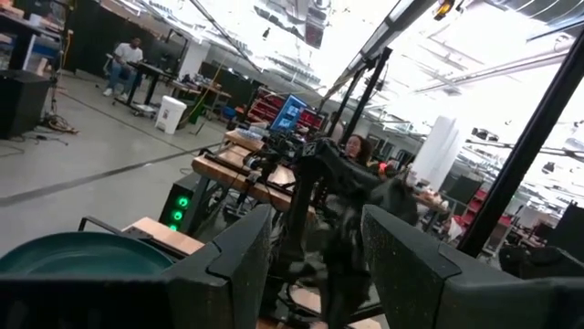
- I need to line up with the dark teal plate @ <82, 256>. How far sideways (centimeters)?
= left: 28.7
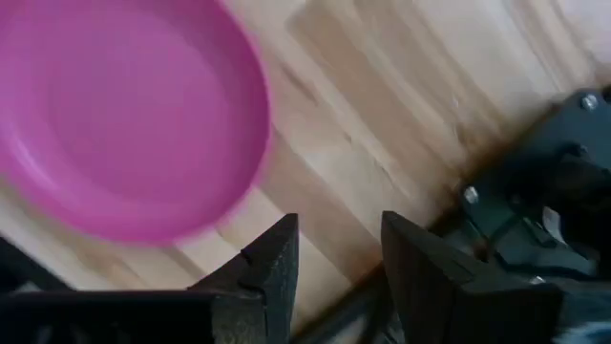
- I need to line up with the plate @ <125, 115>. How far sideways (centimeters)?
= left: 15.2
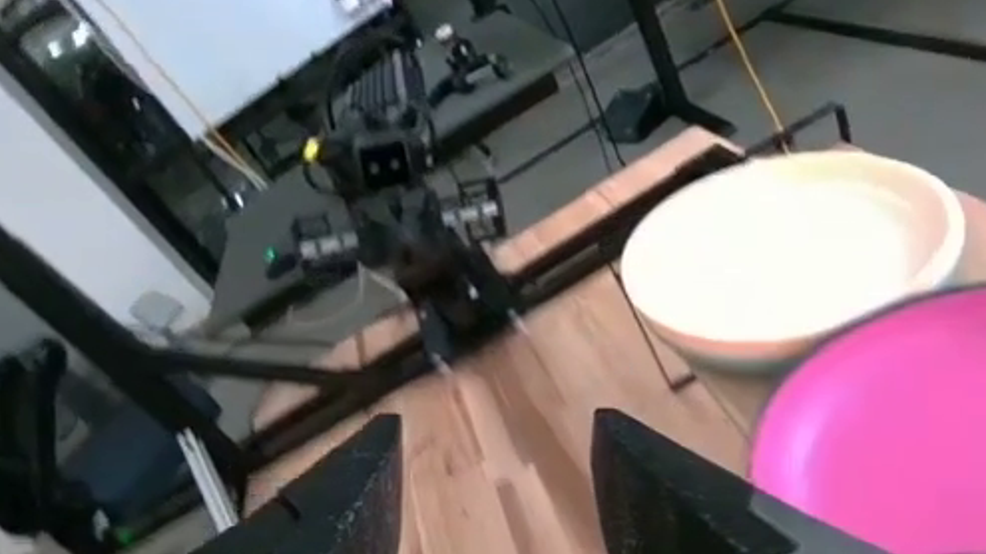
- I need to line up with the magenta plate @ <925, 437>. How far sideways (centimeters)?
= right: 22.0
